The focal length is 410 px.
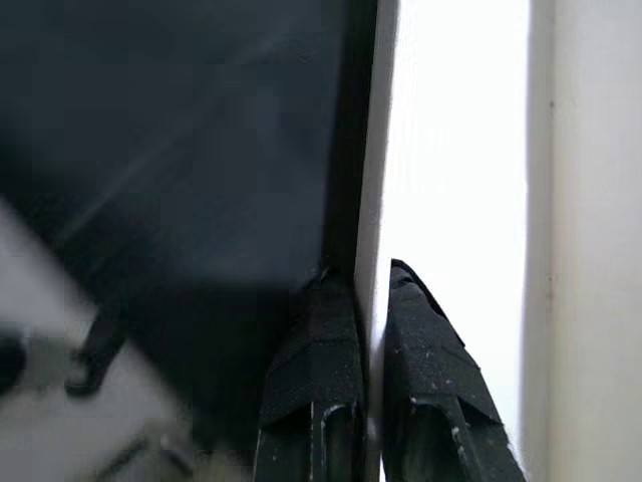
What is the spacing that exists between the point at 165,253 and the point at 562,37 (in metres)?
0.196

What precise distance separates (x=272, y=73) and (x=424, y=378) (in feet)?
0.288

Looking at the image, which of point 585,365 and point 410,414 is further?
point 585,365

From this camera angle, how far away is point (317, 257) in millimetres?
109

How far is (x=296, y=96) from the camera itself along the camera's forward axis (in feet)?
0.373

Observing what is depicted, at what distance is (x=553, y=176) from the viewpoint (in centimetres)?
17.4

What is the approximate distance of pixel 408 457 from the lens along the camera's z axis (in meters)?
0.063

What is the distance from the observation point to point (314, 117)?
0.388ft

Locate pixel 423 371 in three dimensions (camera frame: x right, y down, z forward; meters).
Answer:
(0.015, 0.020, 0.061)

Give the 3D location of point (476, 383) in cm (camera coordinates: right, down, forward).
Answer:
(2.4, 2.2, 6.3)

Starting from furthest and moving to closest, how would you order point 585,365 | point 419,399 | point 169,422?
1. point 585,365
2. point 169,422
3. point 419,399

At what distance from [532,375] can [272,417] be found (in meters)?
0.128

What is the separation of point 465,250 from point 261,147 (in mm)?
83

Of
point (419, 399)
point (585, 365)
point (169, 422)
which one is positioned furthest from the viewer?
point (585, 365)

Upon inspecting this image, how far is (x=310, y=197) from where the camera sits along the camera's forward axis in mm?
112

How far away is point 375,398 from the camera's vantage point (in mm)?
70

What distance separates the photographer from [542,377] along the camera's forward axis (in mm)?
155

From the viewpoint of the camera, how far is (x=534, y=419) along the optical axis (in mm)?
150

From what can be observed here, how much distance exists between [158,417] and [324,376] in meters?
0.057

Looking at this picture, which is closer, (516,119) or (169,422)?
(169,422)

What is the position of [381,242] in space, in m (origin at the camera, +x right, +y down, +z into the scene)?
(0.010, 0.001, 0.073)

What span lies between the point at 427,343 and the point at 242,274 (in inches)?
1.99

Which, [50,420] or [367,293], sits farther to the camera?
[50,420]
